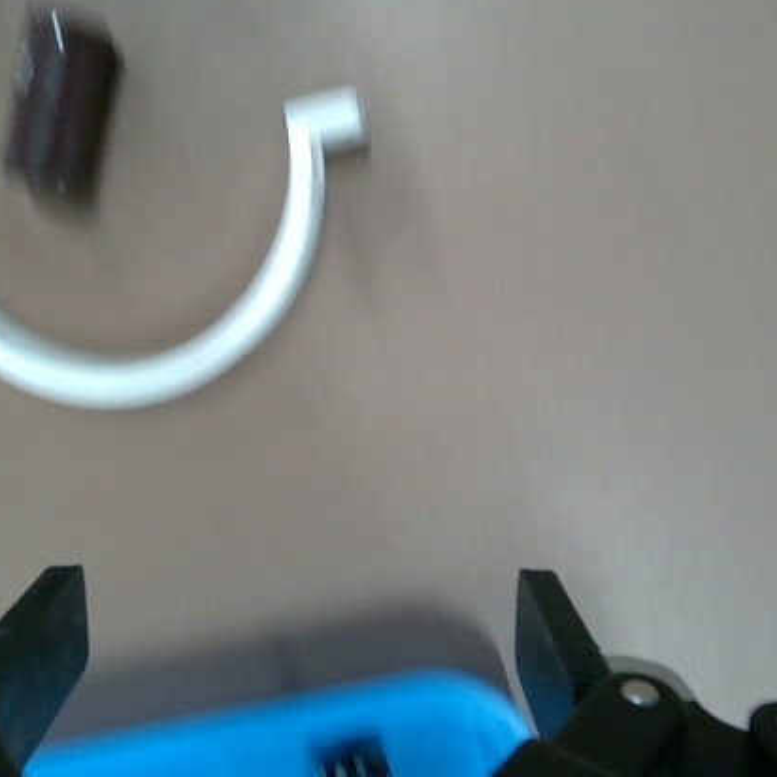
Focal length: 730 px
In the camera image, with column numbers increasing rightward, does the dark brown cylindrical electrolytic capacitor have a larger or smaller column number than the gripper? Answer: smaller
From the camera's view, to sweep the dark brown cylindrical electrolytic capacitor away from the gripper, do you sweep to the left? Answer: yes
